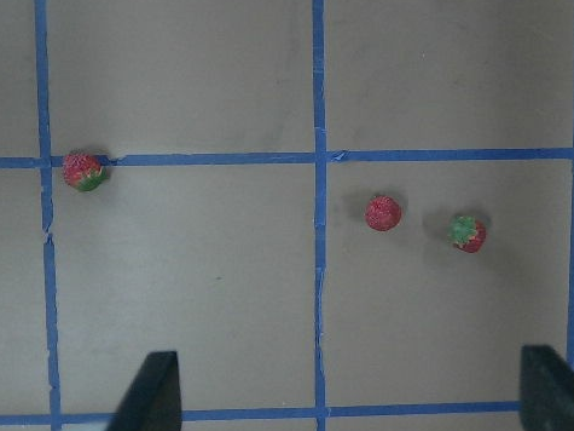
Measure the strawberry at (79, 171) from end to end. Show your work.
Real size ~ 3.7 cm
Edge pixels: (63, 171), (106, 171)
Size in pixels = 106 - 63 = 43 px
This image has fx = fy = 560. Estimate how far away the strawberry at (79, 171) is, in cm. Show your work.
Depth = focal length * real size / size in pixels = 560 * 3.7 / 43 = 48.2 cm
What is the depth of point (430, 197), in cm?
51.1
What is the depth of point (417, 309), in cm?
51.8
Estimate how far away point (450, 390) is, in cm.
52.4
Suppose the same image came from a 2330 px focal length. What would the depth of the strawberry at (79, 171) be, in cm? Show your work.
Depth = focal length * real size / size in pixels = 2330 * 3.7 / 43 = 200.5 cm
